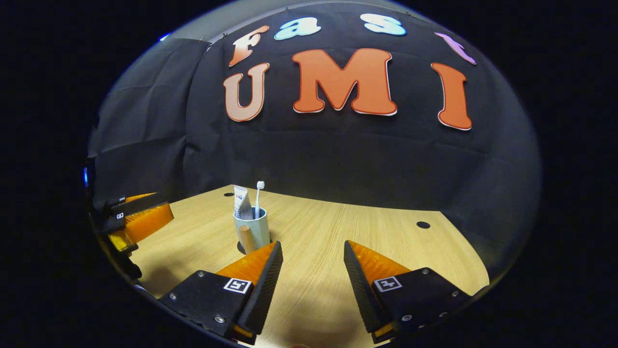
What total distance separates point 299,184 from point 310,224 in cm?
20.9

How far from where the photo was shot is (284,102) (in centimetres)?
52.0

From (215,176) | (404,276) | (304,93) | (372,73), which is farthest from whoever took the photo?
(215,176)

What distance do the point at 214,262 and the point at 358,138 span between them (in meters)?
0.618

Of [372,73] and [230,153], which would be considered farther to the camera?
[230,153]

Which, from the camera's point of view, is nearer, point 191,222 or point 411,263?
point 411,263

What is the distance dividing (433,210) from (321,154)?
0.530 meters

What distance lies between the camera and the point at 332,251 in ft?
1.268

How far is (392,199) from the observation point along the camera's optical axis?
1.733ft

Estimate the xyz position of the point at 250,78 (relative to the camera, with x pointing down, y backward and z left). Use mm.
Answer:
(-508, -514, 265)

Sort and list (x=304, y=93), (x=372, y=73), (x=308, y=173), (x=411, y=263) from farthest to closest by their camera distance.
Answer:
1. (x=308, y=173)
2. (x=304, y=93)
3. (x=372, y=73)
4. (x=411, y=263)

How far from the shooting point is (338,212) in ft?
1.872

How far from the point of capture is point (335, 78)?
42.0 centimetres

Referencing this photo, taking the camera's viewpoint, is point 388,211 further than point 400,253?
Yes

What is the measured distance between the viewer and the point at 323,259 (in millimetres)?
354

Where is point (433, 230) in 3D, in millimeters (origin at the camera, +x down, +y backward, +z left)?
(213, -396, -444)

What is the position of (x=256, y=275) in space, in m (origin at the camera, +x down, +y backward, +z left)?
(0.076, -0.083, 0.037)

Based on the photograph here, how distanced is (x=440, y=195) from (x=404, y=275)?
57.8 centimetres

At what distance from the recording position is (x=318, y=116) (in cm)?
50.3

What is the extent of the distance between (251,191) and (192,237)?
1.366 feet

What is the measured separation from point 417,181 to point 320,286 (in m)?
0.489

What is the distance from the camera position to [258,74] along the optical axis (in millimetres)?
496

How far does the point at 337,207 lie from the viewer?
1.962ft
